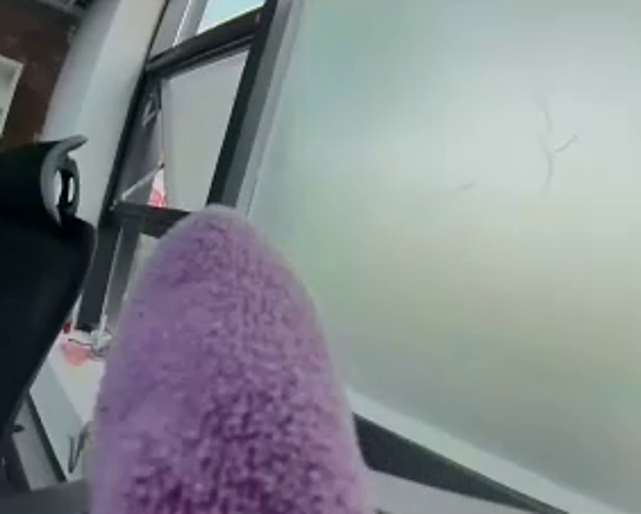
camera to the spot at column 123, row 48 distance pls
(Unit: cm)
Roughly 149.4 cm.
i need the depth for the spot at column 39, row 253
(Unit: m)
Roughly 0.426 m.
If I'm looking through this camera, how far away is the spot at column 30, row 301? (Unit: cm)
Roughly 39.5 cm.
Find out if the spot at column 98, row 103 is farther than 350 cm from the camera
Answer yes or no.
No.
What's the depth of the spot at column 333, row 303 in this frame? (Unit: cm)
Roughly 90.8 cm.
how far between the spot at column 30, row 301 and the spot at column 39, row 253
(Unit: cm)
Roughly 8.2 cm.
